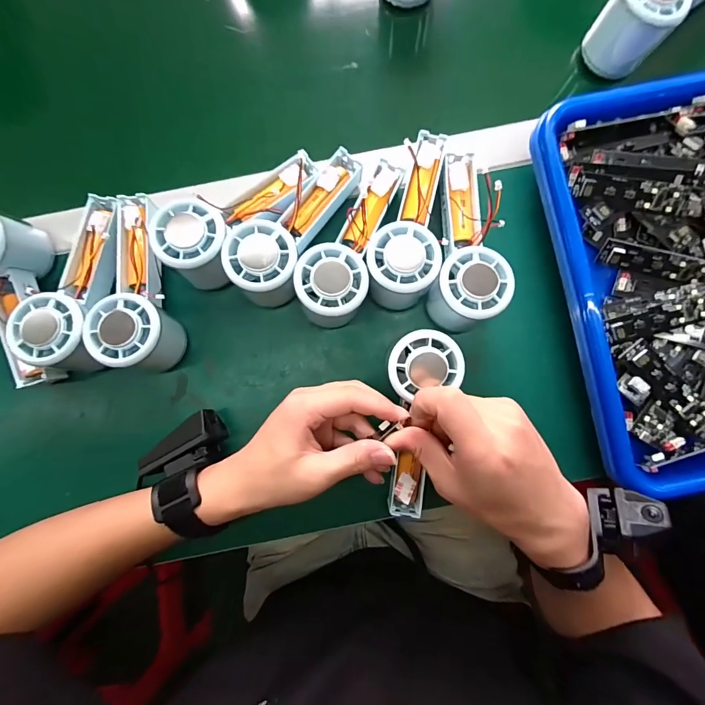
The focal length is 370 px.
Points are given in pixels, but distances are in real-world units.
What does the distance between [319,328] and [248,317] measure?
69 millimetres

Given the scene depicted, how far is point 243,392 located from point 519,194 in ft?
1.02

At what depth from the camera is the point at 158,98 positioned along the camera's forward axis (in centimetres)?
123.1

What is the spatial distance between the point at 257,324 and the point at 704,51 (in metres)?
0.85

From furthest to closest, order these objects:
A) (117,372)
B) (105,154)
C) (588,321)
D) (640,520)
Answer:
(105,154) → (117,372) → (588,321) → (640,520)

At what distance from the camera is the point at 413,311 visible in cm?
33.8

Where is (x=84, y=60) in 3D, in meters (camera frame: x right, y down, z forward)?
(-0.730, -0.793, 0.993)

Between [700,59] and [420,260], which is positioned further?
[700,59]

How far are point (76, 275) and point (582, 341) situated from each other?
16.73 inches

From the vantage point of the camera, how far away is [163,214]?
0.28 metres

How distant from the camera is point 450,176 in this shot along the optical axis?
31.6 centimetres

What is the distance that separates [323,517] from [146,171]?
1442 millimetres

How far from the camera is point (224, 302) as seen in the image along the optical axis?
339 mm

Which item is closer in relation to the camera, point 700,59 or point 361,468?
point 361,468

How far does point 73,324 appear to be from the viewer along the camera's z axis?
281 mm

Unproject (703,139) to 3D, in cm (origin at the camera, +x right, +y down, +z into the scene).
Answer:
(28.5, -17.3, 29.7)

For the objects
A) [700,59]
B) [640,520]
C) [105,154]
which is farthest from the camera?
[105,154]

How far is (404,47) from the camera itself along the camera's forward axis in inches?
16.52

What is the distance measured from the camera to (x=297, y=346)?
1.110ft

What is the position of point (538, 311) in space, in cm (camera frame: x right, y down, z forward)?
(16.9, -3.7, 33.3)

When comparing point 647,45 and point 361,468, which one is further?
point 647,45

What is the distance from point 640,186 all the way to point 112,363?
1.439ft

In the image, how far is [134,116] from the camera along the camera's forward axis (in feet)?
3.90
